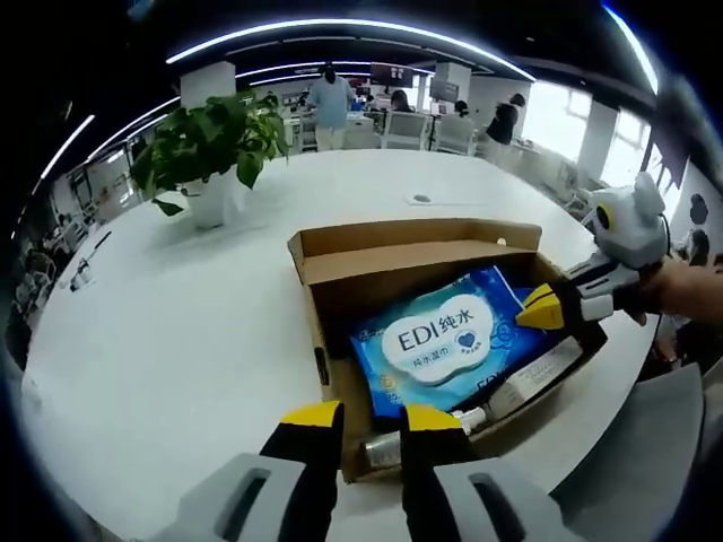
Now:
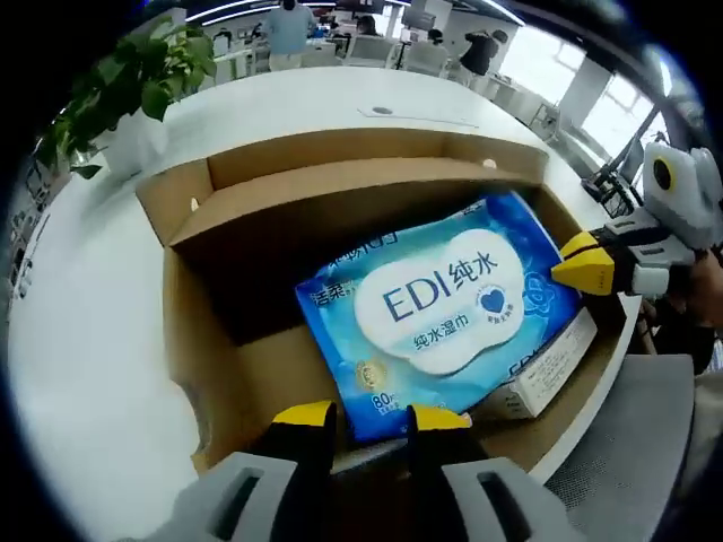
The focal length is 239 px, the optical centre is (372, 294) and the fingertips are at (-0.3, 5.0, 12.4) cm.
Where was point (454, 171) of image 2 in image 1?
[470, 251]
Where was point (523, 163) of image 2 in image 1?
[524, 238]
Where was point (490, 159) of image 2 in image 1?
[502, 238]
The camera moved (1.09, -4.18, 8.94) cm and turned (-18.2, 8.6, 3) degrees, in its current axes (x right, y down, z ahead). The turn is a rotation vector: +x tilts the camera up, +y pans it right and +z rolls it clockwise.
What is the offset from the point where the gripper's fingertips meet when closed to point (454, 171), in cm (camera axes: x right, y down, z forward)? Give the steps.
Same point in image 1: (470, 251)
Lens distortion: significant, but it mostly cancels in the depth
Without the rotation = (470, 251) rotated by (18.2, -8.6, -3) degrees = (434, 165)
Shift in x = 434 - 454 = -20 px
Pixels from centre = 434 - 372 = 62 px
Depth = (focal length * move right - pixels from centre * move ahead) / shift = (239 * 1.09 - 62 * 8.94) / (-20) = (260.51 - 554.28) / (-20) = -293.77 / (-20) = 14.7 cm
Right of the camera: about 5.9 cm
Down from the camera: about -8.9 cm
Offset = (right, down, depth) - fingertips = (5.9, -8.9, 14.7) - (-0.3, 5.0, 12.4) = (6.2, -13.9, 2.3) cm
Between the fingers? no
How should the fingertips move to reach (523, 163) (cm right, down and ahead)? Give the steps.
Same point in image 1: (524, 238)
Lens distortion: too large to triangulate
Depth by eye: about 18.3 cm
Right of the camera: about 15.7 cm
Down from the camera: about -13.7 cm
Offset = (right, down, depth) - fingertips = (15.7, -13.7, 18.3) - (-0.3, 5.0, 12.4) = (16.0, -18.7, 5.9) cm
Between the fingers? no
